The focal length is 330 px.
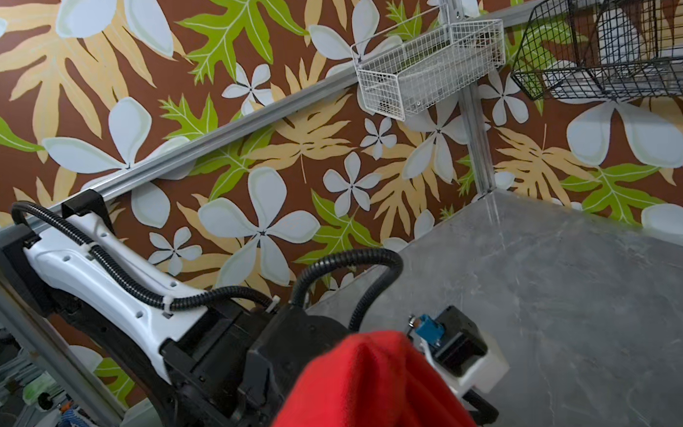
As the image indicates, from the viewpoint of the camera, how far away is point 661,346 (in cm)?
43.4

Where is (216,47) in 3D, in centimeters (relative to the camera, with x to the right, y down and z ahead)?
(-23.2, -28.8, 59.5)

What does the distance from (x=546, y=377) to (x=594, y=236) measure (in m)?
0.31

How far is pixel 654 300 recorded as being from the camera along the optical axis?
0.48 meters

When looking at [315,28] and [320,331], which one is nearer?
[320,331]

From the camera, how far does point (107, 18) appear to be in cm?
52.3

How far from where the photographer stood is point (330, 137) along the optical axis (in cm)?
73.5

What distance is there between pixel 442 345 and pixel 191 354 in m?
0.19

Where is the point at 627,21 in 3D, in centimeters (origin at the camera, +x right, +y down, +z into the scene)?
(42.5, -26.8, 48.3)

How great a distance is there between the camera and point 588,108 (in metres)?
0.61

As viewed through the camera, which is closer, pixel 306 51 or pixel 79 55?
pixel 79 55

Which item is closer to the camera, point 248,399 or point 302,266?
point 248,399

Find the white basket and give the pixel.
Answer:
[429,60]

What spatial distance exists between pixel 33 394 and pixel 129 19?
83.0 cm

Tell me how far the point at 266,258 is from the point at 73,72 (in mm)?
470

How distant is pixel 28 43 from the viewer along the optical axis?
1.621ft

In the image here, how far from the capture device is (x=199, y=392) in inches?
9.84

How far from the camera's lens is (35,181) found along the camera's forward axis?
0.55m
